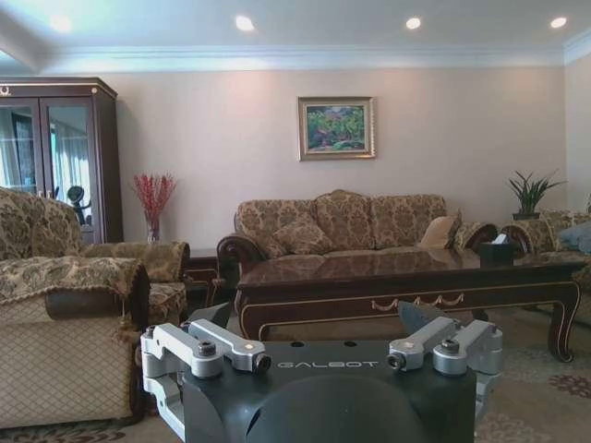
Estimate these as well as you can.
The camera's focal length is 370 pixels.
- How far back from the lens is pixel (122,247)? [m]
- 2.2 m
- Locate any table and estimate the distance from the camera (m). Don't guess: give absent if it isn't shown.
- (396,277), 1.7 m
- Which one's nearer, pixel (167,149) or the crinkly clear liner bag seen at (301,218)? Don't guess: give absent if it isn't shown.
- absent
